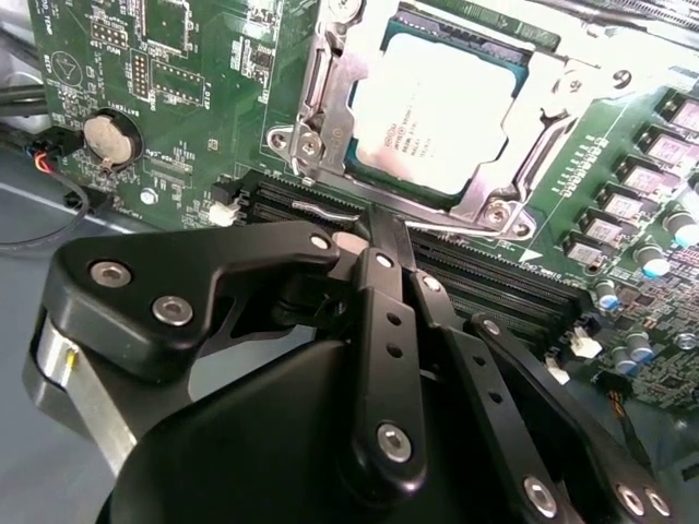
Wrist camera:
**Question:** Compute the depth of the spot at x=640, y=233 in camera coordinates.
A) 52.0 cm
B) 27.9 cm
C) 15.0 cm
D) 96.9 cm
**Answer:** C) 15.0 cm

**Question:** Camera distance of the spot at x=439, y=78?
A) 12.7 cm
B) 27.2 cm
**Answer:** A) 12.7 cm

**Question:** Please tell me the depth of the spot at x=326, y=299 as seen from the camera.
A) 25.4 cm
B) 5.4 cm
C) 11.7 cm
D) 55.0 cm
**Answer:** C) 11.7 cm

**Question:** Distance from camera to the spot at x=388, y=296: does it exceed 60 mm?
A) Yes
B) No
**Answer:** A) Yes

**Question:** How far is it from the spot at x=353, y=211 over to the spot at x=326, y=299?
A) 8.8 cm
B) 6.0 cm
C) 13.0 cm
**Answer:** B) 6.0 cm

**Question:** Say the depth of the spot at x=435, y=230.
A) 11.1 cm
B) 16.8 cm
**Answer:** B) 16.8 cm

